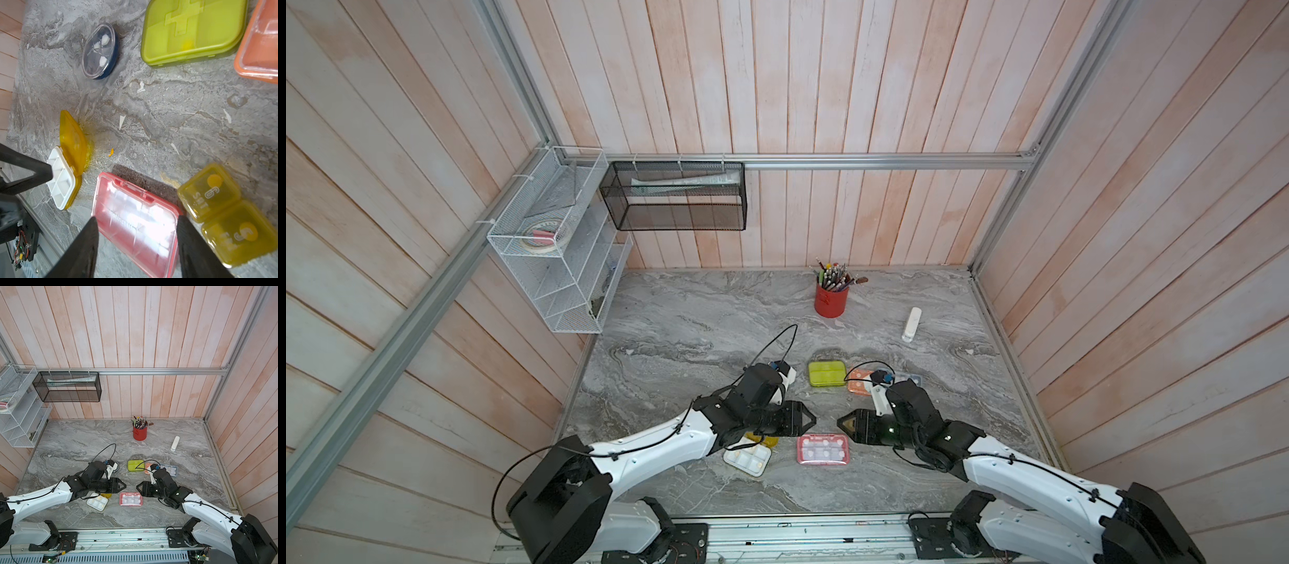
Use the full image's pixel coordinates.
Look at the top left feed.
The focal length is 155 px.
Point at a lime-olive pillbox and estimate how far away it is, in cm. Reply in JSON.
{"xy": [190, 31], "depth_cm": 14.0}
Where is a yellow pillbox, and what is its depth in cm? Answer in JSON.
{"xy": [72, 141], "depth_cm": 26.2}
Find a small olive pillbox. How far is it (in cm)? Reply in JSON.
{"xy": [226, 216], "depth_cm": 10.9}
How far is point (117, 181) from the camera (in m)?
0.185
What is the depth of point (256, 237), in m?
0.098
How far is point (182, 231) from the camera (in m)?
0.086
